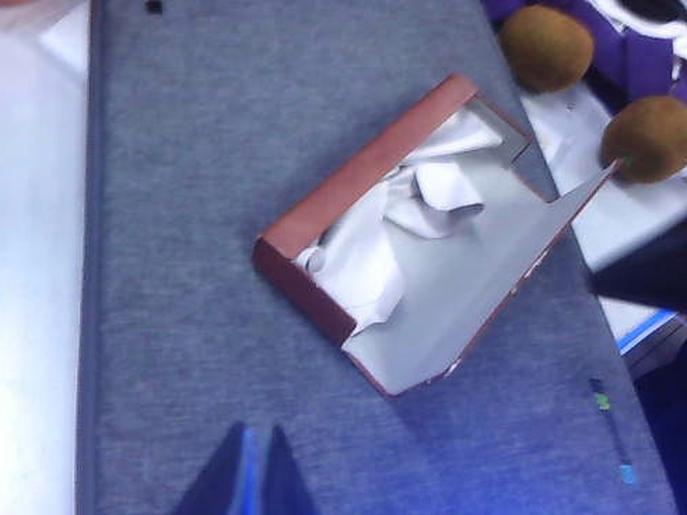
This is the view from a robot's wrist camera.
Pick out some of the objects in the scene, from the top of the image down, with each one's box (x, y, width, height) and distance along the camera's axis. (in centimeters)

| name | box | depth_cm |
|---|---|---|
| brown kiwi fruit | [500, 4, 95, 88] | 46.8 |
| open brown box | [253, 74, 360, 321] | 33.8 |
| white tissue paper | [295, 108, 209, 226] | 33.9 |

